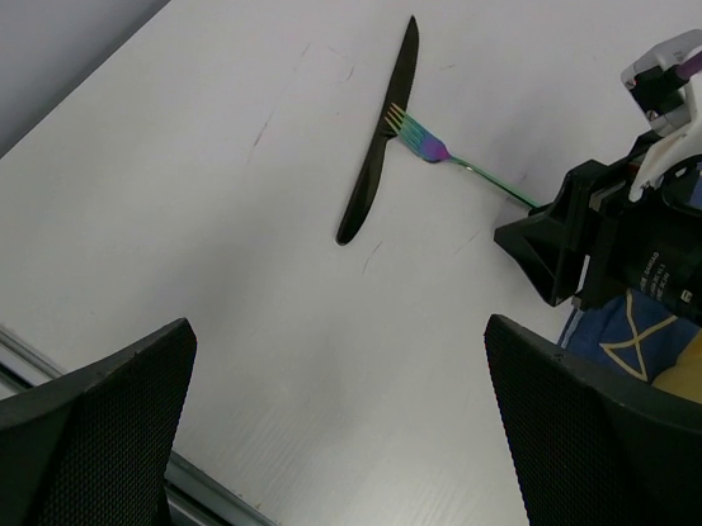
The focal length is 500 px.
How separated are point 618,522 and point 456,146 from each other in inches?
14.21

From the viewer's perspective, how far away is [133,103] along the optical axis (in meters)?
0.37

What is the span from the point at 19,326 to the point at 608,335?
16.69 inches

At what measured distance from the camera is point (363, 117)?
0.40 meters

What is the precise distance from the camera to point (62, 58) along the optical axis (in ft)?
1.19

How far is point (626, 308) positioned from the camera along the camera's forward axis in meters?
0.39

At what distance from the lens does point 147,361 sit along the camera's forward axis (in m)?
0.11

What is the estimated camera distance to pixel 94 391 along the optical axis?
91mm

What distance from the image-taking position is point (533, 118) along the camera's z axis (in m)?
0.43

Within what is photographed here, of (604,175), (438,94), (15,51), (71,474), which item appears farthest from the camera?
(438,94)

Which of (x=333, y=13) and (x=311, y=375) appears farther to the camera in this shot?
(x=333, y=13)

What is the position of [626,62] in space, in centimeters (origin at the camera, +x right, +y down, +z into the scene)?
(25.8, -18.8, 46.6)

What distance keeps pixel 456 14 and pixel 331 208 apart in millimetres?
221

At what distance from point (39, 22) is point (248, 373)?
0.906 feet

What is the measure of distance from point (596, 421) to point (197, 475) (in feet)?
0.96

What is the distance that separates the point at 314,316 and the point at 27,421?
0.28m

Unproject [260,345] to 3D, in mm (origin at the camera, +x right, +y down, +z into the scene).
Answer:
(-62, 57, 343)

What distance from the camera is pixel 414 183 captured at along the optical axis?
0.39 meters

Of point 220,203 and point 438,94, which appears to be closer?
point 220,203

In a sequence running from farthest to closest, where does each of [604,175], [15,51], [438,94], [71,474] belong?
[438,94], [15,51], [604,175], [71,474]

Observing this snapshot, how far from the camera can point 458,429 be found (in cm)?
35.3

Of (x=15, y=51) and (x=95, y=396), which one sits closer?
(x=95, y=396)

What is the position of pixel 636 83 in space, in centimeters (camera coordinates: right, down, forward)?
(14.1, -8.9, 24.5)
